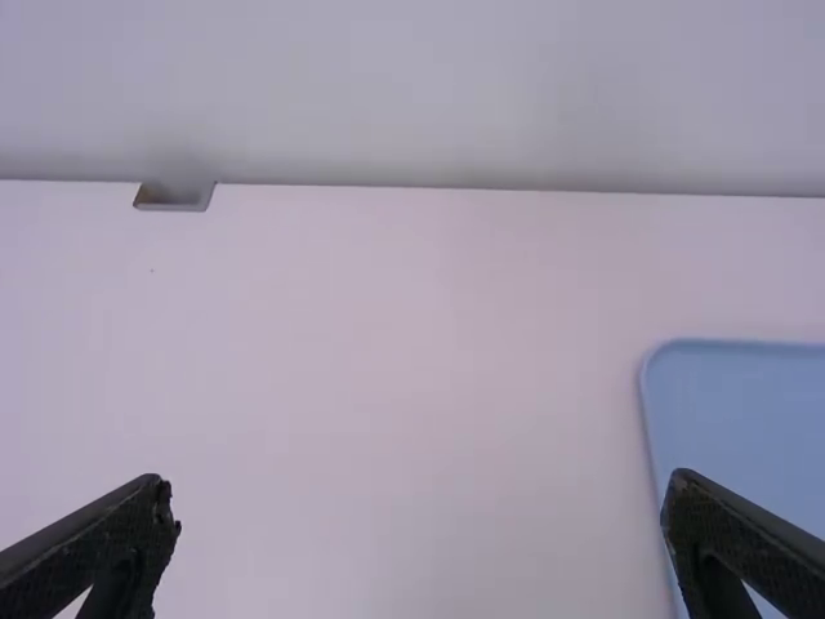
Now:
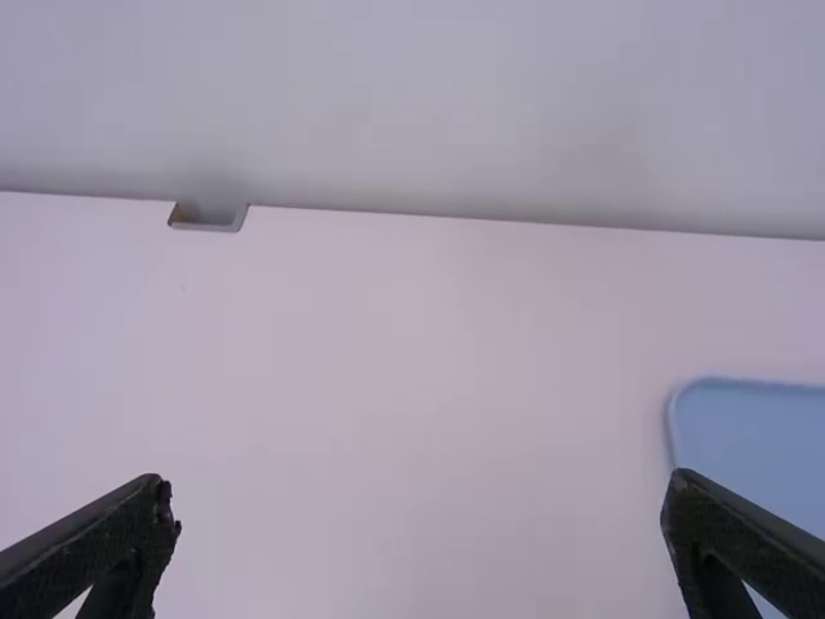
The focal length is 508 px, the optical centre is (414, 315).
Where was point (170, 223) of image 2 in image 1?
[136, 205]
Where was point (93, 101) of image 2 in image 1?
[45, 80]
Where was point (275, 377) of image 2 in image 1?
[244, 355]
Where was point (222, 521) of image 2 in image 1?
[193, 500]
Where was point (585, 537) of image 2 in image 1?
[557, 502]
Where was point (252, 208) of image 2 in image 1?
[219, 186]
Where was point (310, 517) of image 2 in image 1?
[280, 493]
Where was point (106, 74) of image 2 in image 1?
[54, 50]
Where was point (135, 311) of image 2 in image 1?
[103, 295]
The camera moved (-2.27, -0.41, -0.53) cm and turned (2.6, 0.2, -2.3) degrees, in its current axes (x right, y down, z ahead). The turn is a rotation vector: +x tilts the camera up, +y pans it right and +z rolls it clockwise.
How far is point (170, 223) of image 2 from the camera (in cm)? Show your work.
Same point in image 1: (136, 205)
Lens distortion: small
Corrected for the turn = (136, 205) rotated by (-2.6, -0.2, 2.3) degrees = (140, 218)
Parallax in x = 140 − 170 = -30 px
Pixels from centre = 140 − 414 = -274 px
Depth = (focal length × move right − pixels from centre × move ahead) ÷ parallax = (508 × (-2.27) − (-274) × (-0.53)) ÷ (-30) = (-1153.16 − 145.22) ÷ (-30) = -1298.38 ÷ (-30) = 43.3 cm
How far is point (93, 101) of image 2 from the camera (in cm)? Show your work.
Same point in image 1: (45, 80)
Lens distortion: small
Corrected for the turn = (45, 80) rotated by (-2.6, -0.2, 2.3) degrees = (59, 93)
Parallax in x = 59 − 93 = -34 px
Pixels from centre = 59 − 414 = -355 px
Depth = (focal length × move right − pixels from centre × move ahead) ÷ parallax = (508 × (-2.27) − (-355) × (-0.53)) ÷ (-34) = (-1153.16 − 188.15) ÷ (-34) = -1341.31 ÷ (-34) = 39.5 cm
